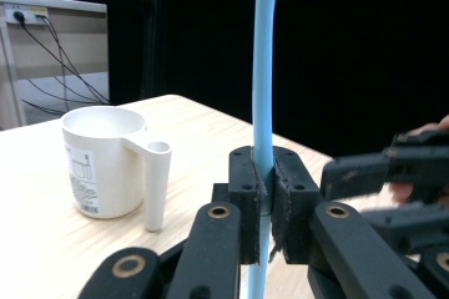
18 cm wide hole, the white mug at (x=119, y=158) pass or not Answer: Yes
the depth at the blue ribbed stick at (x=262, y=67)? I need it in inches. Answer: Roughly 3.5 in
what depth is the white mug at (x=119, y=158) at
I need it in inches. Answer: Roughly 9.5 in
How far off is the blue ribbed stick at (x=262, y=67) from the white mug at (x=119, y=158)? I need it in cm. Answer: Roughly 19.4 cm
